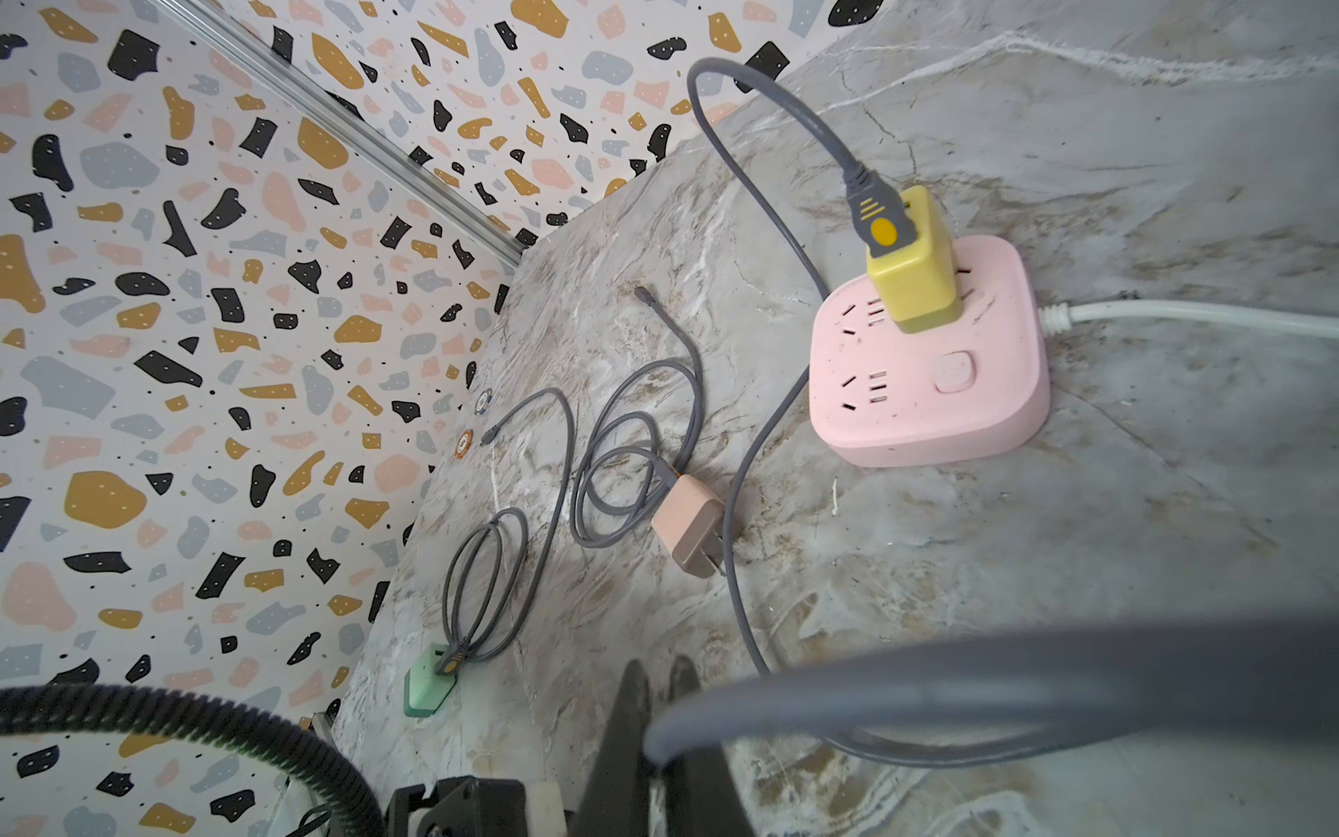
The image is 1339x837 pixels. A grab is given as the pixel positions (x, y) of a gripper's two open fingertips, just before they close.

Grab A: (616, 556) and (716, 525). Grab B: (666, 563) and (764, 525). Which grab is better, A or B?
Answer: B

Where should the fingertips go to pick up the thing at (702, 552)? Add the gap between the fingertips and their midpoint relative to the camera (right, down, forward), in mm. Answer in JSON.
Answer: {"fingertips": [[660, 555], [762, 536]], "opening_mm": 77, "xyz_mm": [29, 74, 284]}

